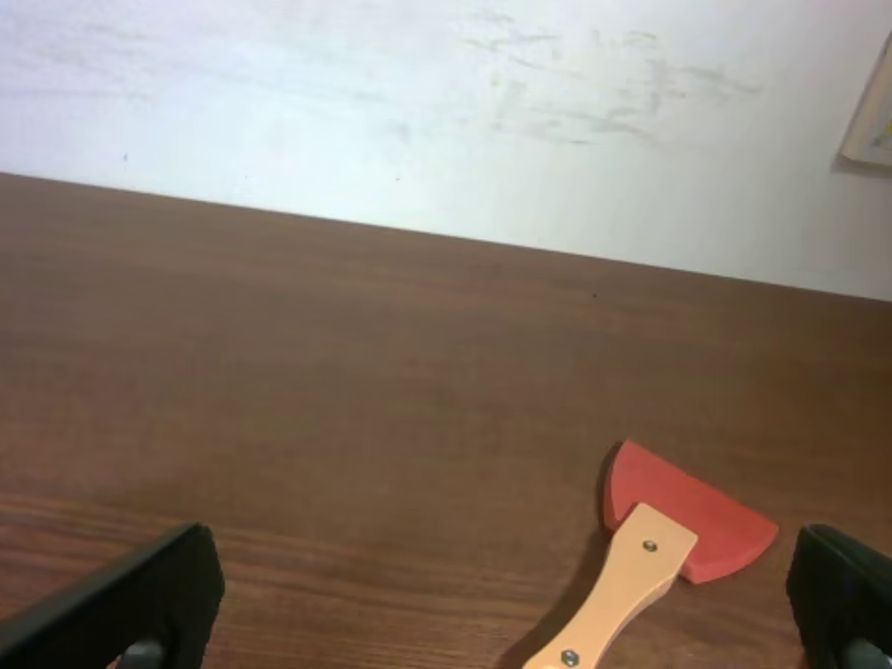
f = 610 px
(1) Would a 100 mm advance of the TCP along its approach vector fall short of the beige handle? Reply YES or NO.
Solution: YES
(2) Which way is the beige handle from the gripper, left or right?
Solution: Right
